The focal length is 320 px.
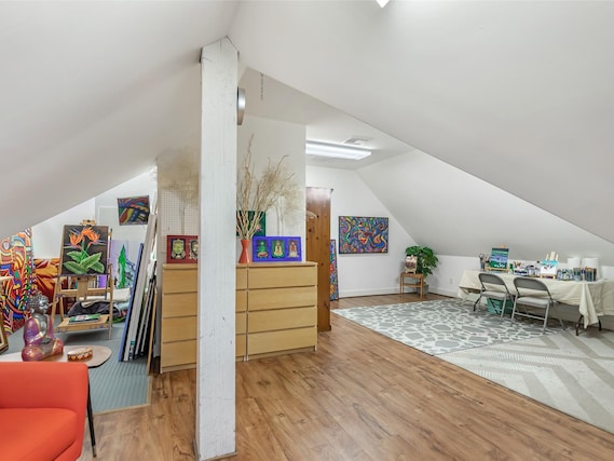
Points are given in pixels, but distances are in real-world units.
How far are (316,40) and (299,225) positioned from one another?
2.64m

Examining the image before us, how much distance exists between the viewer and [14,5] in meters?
0.76

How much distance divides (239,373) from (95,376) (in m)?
1.31

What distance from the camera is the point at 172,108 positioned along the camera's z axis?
257cm

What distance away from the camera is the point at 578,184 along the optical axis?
1.55 m

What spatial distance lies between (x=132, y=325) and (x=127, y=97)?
2508 millimetres

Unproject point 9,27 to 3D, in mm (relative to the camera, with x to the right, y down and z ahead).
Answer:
(-757, -515, 793)

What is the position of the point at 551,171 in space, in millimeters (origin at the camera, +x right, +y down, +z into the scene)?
(1206, -293, 1581)

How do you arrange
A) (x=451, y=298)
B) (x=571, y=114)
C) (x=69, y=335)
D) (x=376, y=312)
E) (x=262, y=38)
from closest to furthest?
1. (x=571, y=114)
2. (x=262, y=38)
3. (x=69, y=335)
4. (x=376, y=312)
5. (x=451, y=298)

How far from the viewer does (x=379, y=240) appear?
7.14 m

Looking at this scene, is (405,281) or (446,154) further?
(405,281)

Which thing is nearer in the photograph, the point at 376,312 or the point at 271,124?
the point at 271,124

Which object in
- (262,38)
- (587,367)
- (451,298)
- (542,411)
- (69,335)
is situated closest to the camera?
(262,38)

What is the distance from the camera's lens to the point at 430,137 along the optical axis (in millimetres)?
1947

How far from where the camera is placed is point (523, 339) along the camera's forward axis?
416cm

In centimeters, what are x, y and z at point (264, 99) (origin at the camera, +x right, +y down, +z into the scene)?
(-46, -143, 346)

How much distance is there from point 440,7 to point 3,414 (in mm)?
2523

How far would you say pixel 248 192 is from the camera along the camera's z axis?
12.2ft

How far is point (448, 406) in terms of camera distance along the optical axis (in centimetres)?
249

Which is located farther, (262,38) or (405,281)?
(405,281)

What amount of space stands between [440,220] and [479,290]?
1469 mm

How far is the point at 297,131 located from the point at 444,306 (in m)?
4.30

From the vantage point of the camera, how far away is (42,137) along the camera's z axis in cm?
146
